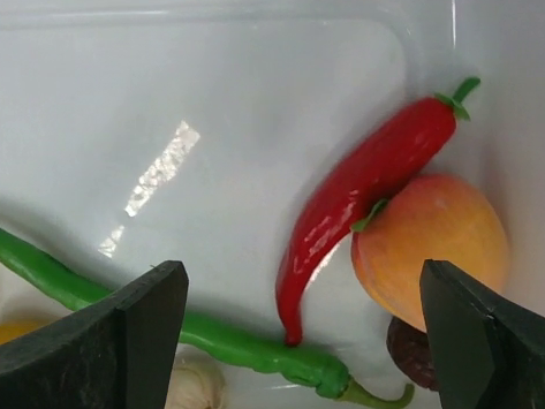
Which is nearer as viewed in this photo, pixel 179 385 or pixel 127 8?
pixel 127 8

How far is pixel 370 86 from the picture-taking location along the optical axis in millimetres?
246

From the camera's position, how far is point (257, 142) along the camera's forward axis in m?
0.260

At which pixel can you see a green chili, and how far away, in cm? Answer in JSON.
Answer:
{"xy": [231, 342], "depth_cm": 27.7}

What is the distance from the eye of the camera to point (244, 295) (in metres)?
0.292

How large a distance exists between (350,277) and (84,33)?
0.185 meters

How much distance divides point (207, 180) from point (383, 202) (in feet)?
0.307

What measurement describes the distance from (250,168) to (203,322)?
0.088 metres

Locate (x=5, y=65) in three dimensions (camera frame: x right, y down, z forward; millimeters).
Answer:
(-126, -66, 252)

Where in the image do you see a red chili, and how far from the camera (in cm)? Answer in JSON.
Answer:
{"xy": [365, 178], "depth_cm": 23.7}

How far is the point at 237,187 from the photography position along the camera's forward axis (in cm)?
26.9

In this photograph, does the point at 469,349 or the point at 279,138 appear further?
the point at 279,138

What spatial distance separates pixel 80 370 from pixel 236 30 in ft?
0.625

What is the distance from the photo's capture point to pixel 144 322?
117 mm

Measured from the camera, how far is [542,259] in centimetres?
19.6

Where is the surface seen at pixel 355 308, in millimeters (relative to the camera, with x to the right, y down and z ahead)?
(50, 62, 292)

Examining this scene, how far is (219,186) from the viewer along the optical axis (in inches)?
10.60

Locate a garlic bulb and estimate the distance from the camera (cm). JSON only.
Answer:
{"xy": [190, 389], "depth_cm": 27.7}

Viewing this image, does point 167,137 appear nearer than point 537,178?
No

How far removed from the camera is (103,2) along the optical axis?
23.9cm
